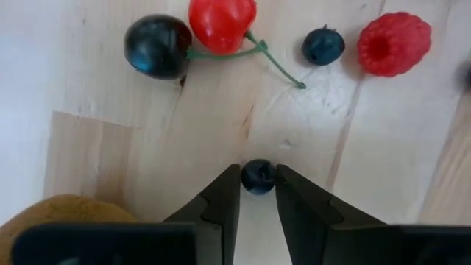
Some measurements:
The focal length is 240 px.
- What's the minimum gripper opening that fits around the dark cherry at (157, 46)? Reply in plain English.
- About 0.023 meters, judging by the image.
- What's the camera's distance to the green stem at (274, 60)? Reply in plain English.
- 0.102 meters, roughly.
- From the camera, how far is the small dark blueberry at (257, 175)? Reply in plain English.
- About 0.103 meters from the camera.
